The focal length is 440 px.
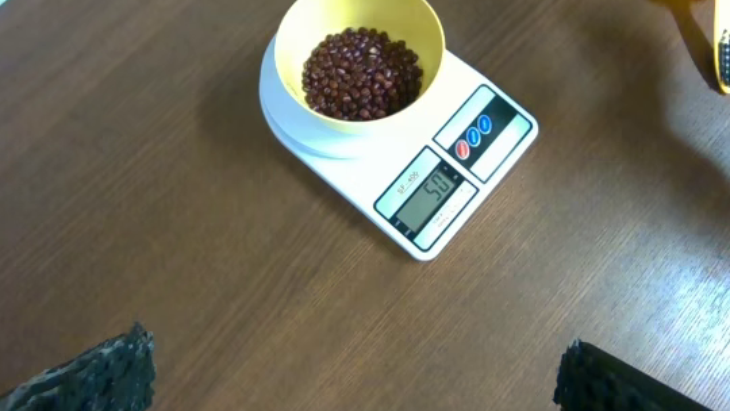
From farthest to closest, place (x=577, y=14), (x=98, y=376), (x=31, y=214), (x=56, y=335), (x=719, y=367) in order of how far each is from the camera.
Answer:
(x=577, y=14) > (x=31, y=214) > (x=56, y=335) > (x=719, y=367) > (x=98, y=376)

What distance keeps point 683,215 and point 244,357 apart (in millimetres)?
367

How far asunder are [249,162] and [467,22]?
0.238m

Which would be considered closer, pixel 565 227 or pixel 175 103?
pixel 565 227

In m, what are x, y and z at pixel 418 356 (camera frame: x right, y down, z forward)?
(0.040, 0.114, 0.332)

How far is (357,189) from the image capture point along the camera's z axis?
344mm

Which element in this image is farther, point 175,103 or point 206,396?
point 175,103

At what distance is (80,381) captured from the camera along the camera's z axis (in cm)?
7.1

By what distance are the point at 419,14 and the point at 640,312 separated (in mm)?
281

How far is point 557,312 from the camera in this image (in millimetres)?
336

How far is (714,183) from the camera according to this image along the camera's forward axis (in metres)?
0.358

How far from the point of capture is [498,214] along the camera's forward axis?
0.358 meters

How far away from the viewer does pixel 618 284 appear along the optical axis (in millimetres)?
340

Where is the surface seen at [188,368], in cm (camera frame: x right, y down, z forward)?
(-13.6, 12.6, 33.5)

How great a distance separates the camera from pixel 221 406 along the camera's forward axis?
32.7 centimetres

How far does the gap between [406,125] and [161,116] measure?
224 mm

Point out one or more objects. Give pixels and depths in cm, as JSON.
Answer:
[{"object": "scale", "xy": [334, 173], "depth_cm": 34.8}, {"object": "beans", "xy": [362, 73], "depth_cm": 33.6}]

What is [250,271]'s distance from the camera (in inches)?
13.93
